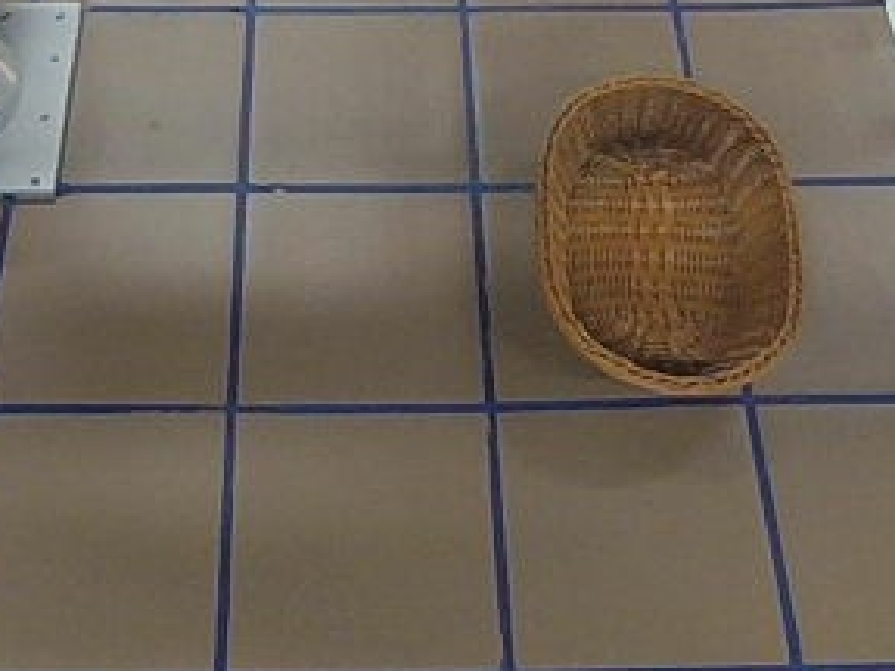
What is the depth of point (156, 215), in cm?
116.8
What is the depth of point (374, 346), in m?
1.10
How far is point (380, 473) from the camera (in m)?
1.03
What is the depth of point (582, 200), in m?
1.15
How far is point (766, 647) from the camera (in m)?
0.95
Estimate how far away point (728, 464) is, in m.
1.03
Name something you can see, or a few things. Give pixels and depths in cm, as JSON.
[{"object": "wicker basket", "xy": [669, 225], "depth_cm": 113.6}]
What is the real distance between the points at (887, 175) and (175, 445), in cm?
76.9
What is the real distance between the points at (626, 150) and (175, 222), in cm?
46.8
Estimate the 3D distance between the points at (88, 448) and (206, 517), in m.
0.13
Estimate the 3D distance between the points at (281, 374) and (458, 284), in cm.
19.5
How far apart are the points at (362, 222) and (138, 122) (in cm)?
26.9
